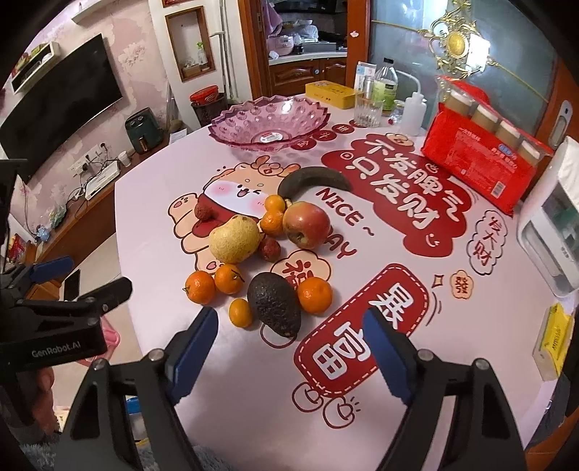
Which is more close to camera, the worktop located at (224, 366) or the pink bowl located at (270, 123)?
[1] the pink bowl [2] the worktop
[2] the worktop

what is distance of the red lychee located at (269, 248) to the camera
[1] 0.146 m [2] 0.300 m [3] 0.209 m [4] 0.102 m
[2] 0.300 m

Tell me how far into the scene the small orange located at (241, 312) sits, measured from the camera.
[1] 0.143 m [2] 0.256 m
[2] 0.256 m

Now determine: the yellow pear located at (234, 239) or the lone lychee located at (203, 211), which is farther from the camera?
[1] the yellow pear [2] the lone lychee
[2] the lone lychee

How far is the blackened banana located at (314, 183) from me, looking through this camera?
[1] 0.387 m [2] 0.239 m
[1] 0.387 m

Now determine: the dark avocado located at (274, 303) or the bottle located at (385, 89), which is farther from the camera?
[1] the bottle [2] the dark avocado
[1] the bottle

Relative to the camera, is the spot at pixel (221, 201) nearer than the larger orange located at (315, 294)?
[1] No [2] Yes
[1] No

Distance of the red apple located at (307, 225) from camera < 0.6 m?
[1] Yes [2] No
[1] Yes

